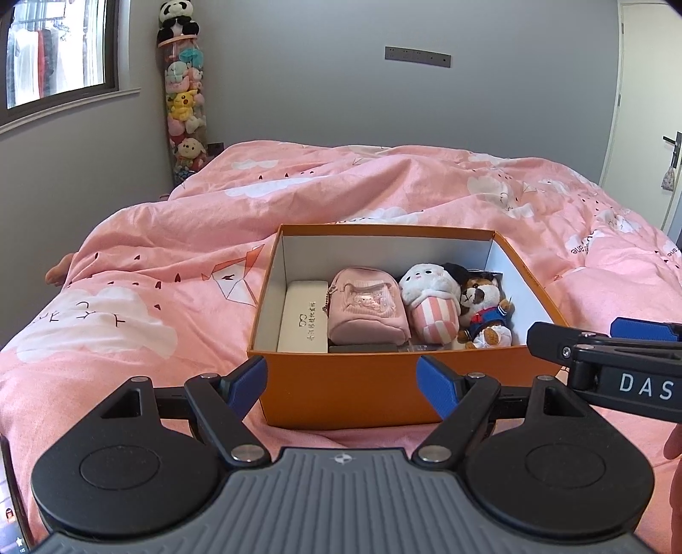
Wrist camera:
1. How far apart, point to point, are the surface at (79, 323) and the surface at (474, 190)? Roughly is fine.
approx. 755 millimeters
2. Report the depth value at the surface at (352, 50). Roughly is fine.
approx. 1596 millimeters
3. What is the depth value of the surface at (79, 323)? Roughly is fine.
approx. 241 millimeters
